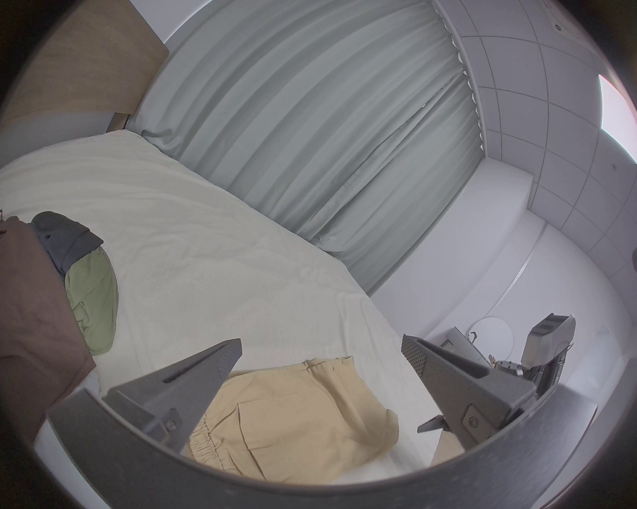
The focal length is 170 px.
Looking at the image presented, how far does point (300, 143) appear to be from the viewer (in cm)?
97.2

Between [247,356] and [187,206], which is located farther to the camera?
[187,206]

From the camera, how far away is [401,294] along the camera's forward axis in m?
2.025

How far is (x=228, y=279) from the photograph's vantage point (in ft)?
1.345

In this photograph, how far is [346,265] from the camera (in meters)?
1.782

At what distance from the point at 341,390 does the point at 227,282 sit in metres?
0.374

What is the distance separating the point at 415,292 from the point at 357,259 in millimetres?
915

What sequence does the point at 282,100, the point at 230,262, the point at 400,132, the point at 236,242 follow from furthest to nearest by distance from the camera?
the point at 400,132 → the point at 282,100 → the point at 236,242 → the point at 230,262

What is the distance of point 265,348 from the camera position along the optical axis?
0.328 m

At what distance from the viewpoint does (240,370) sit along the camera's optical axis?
0.806 feet

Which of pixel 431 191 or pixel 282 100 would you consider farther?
pixel 431 191

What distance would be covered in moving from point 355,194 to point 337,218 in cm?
26.0

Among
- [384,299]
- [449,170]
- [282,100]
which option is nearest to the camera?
[282,100]

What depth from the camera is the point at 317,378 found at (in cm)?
33.4

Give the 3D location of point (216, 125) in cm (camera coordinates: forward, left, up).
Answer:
(73.2, 56.8, 72.1)

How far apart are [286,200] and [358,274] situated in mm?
1184

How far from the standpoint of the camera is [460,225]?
1777 millimetres

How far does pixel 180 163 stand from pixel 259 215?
1.876 feet

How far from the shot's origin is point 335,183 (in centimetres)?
124.2

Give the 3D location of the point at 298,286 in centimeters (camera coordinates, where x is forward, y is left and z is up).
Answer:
(66.1, 7.9, -12.4)

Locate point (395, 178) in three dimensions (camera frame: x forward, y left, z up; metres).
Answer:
(1.362, -0.680, 0.669)

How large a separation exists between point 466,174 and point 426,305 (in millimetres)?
1795

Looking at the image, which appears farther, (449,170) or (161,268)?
(449,170)
